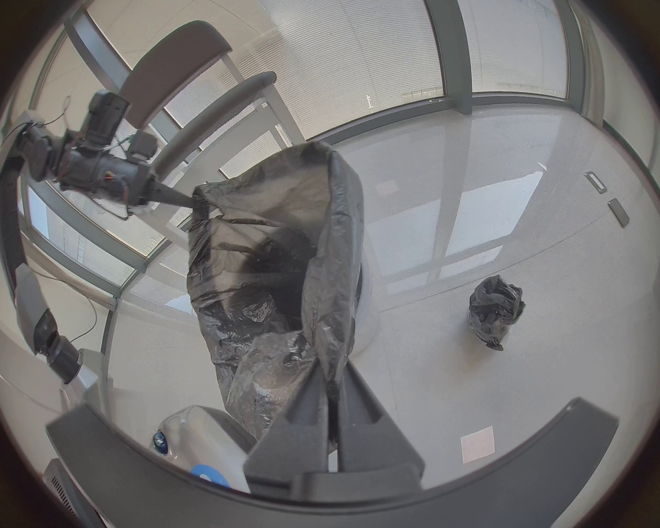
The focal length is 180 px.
Question: Need depth of point (422,387) from the camera. Tell me briefly.
Answer: Roughly 28.2cm from the viewpoint.

Question: Straight-line distance, point (198,128) to point (178,234)? Tell me briefly.
Answer: The distance is about 23.8cm.

Question: Tell me which of point (396,251) and point (198,128) is more distant from the lens. Tell me briefly.
Answer: I think point (396,251).

Question: Please report the distance between the lens and point (178,234). Tell me briefly.
Answer: The depth is 32.3cm.

Question: Work out how far point (352,161) is from the camera's viewpoint. Tell me briefly.
Answer: Estimated at 72.2cm.

Question: How much is the distance from point (352,161) to point (450,120)? Tell me briefly.
Answer: 57.6cm or so.

